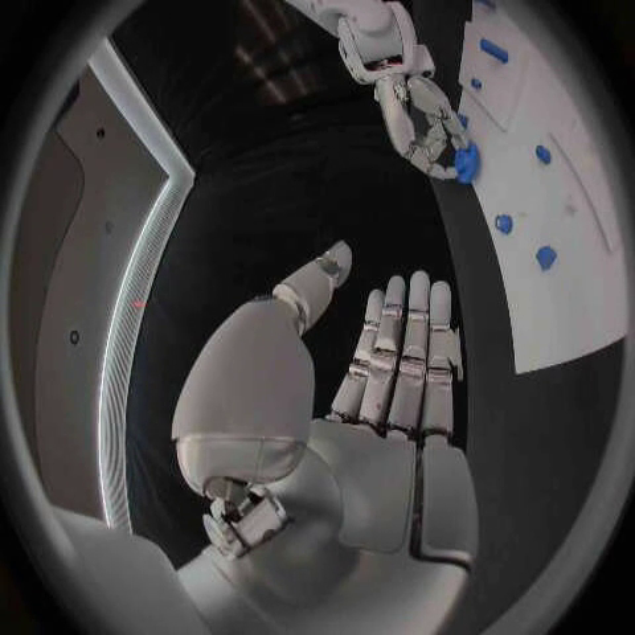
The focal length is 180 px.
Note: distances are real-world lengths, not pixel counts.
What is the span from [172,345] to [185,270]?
389 mm

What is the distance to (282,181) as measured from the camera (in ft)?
3.11

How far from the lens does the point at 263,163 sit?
3.516ft

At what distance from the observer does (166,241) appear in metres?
1.09

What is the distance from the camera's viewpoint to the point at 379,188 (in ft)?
2.52

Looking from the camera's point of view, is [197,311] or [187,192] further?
[187,192]

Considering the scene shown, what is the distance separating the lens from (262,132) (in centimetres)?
113.6

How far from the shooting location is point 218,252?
2.943 feet

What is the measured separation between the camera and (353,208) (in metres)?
0.76

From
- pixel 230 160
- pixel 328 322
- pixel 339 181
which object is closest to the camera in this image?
pixel 328 322

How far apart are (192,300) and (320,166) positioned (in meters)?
0.94

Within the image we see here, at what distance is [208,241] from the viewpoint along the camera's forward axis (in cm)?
95.7

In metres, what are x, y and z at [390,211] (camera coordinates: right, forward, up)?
(0.310, 0.712, 0.372)

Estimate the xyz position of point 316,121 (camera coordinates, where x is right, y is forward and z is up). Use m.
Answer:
(-0.026, 1.063, 1.178)

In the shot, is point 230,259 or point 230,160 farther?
point 230,160

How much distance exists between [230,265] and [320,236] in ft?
1.54

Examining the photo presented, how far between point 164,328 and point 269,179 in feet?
3.18

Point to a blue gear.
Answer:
(466,163)
